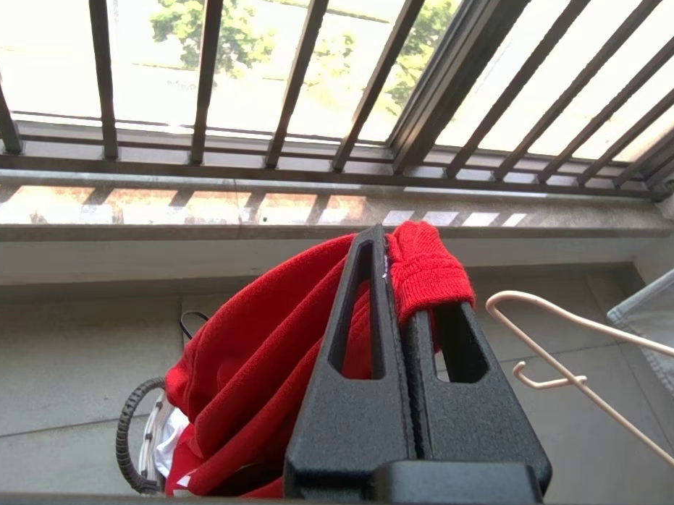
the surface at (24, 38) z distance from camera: 61.9 cm.
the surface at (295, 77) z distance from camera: 69.7 cm.
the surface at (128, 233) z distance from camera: 78.1 cm.
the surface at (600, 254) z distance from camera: 135.9 cm.
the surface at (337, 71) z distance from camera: 76.6 cm.
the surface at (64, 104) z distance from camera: 73.2 cm.
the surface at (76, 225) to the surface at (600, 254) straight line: 133.7 cm.
